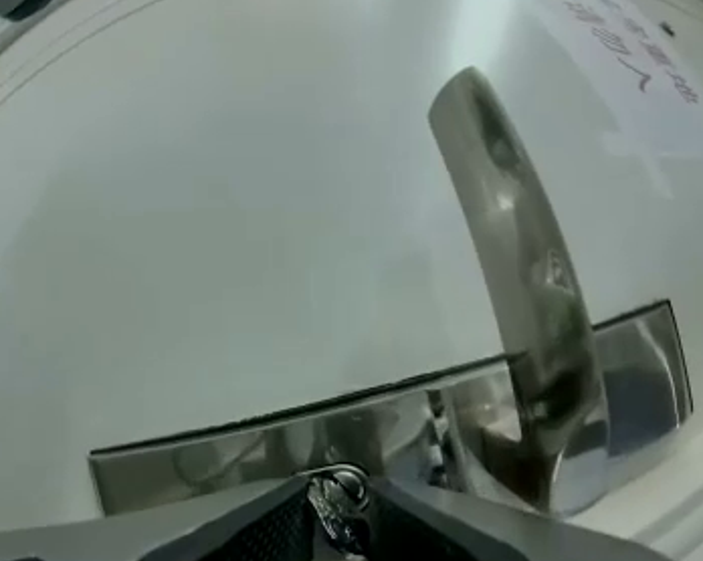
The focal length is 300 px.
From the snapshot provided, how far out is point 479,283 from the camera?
0.136 m

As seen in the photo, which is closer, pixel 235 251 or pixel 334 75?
pixel 235 251

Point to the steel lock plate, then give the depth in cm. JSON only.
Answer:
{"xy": [225, 459], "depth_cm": 11.0}

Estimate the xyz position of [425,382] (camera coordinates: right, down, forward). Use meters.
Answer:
(0.032, 0.043, 0.123)

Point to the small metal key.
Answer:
(340, 495)

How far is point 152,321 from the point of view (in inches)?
5.37

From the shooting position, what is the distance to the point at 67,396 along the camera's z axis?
125 millimetres

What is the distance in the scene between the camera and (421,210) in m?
0.149

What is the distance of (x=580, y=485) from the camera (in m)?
0.056

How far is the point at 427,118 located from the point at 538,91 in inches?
3.46

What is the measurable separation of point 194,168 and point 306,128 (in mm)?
67

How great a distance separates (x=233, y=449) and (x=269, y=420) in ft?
0.066

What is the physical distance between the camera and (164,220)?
15.4 cm

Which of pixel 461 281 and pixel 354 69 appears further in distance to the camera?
pixel 354 69

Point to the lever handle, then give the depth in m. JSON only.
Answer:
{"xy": [526, 279], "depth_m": 0.070}

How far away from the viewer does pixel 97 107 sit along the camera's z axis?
19.5cm

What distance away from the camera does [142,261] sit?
0.483 feet

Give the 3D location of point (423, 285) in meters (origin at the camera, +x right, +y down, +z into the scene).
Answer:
(0.032, 0.002, 0.137)

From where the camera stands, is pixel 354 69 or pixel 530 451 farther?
pixel 354 69

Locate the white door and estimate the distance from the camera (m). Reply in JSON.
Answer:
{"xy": [176, 198], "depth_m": 0.158}

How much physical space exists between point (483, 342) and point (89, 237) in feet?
0.752
